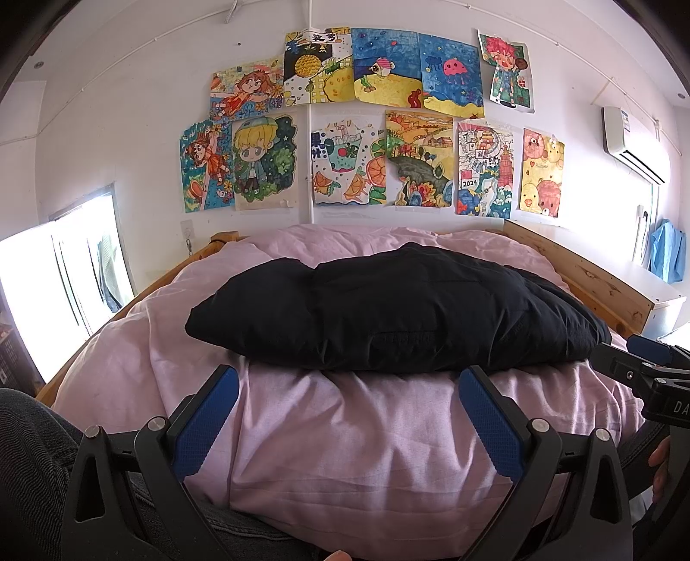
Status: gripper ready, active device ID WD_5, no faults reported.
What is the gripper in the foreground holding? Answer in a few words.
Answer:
Nothing, its jaws are empty.
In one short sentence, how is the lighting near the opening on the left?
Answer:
It is very bright and overexposed there.
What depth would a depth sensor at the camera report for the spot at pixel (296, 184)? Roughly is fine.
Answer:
~86 cm
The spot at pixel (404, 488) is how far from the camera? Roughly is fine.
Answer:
~16 cm
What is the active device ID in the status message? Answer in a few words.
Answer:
WD_5
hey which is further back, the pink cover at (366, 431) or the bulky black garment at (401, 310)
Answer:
the bulky black garment
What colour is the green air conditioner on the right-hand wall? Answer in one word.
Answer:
White
